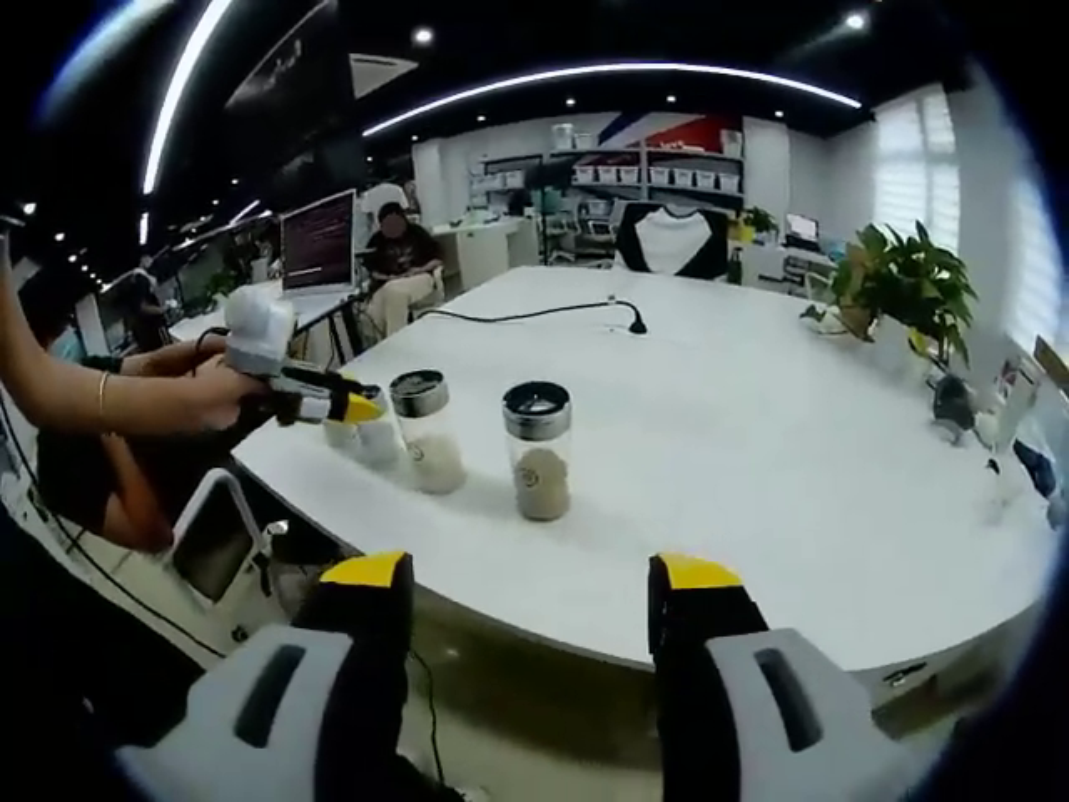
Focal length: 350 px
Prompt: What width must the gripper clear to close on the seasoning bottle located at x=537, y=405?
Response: That'd be about 47 millimeters.

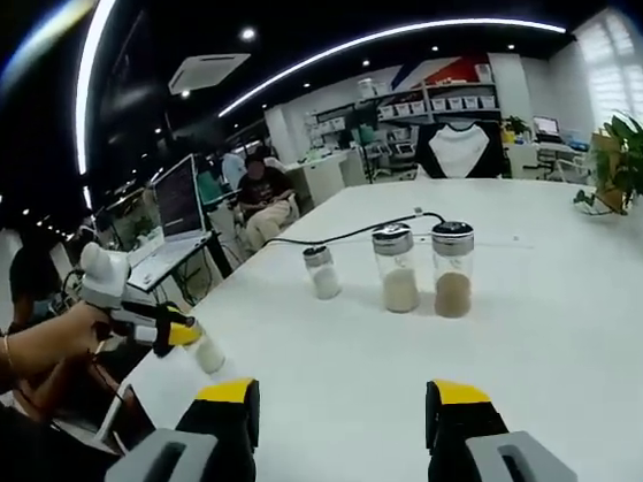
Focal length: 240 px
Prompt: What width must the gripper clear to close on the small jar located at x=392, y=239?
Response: That'd be about 45 millimeters.

